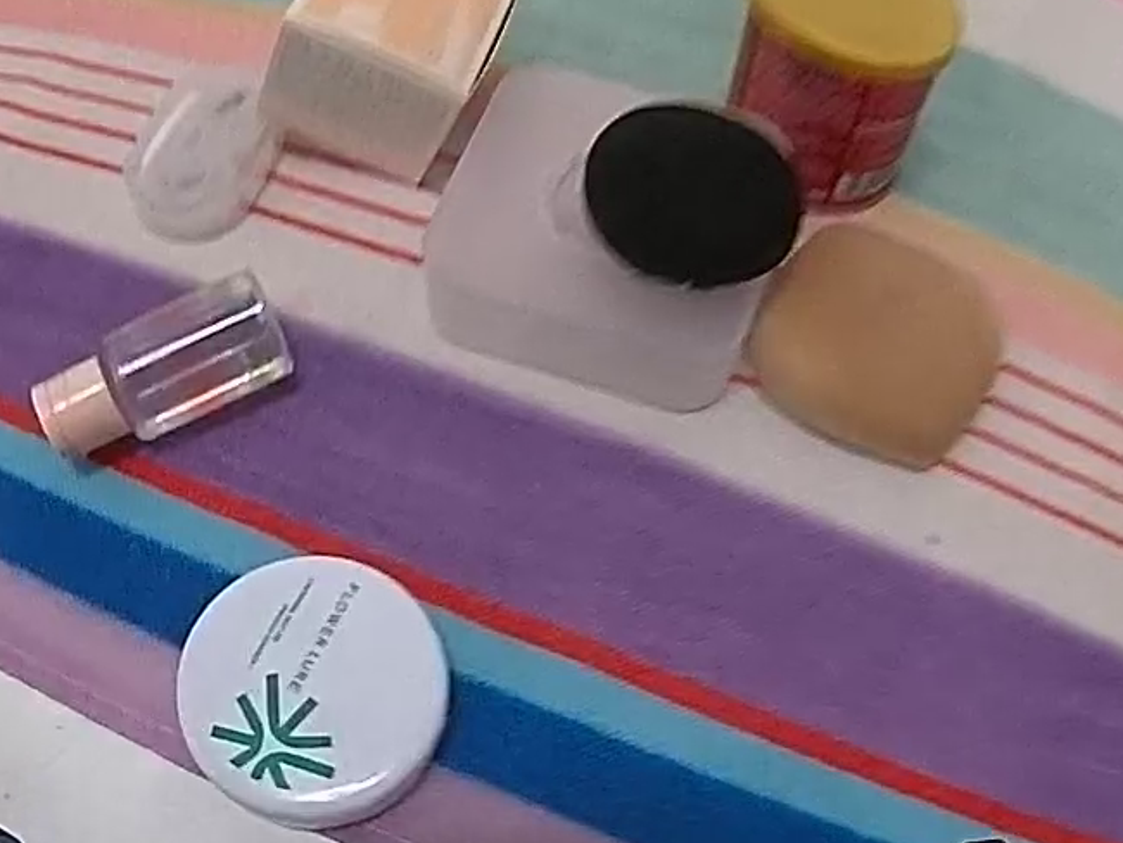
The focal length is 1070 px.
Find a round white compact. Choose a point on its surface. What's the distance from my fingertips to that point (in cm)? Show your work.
Where the fingertips would meet: at (481, 827), depth ≈ 12.9 cm
Round white compact: at (317, 716), depth ≈ 21.0 cm
Forward = object depth - fingertip depth = 21.0 - 12.9 = 8.1 cm
Right of the fingertips ≈ -3.2 cm
Down from the fingertips ≈ 0.0 cm
Straight-line distance = √(forward² + right² + down²) = √(8.1² + (-3.2)² + 0.0²) = 8.7 cm
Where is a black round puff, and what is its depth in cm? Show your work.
Position in the image: (690, 190)
Edges: (582, 172), (800, 220)
Size in the image = √((800 - 582)² + (220 - 172)²) = 223 px
Physical size ≈ 5.2 cm
Distance = focal length × physical size / size in the image = 1070 × 5.2 / 223 = 25.0 cm
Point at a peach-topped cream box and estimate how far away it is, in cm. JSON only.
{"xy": [396, 42], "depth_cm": 23.9}
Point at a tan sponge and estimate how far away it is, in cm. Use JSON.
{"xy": [878, 346], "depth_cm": 24.1}
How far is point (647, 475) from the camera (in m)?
0.246
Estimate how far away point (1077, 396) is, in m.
0.255
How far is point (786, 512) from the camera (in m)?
0.243
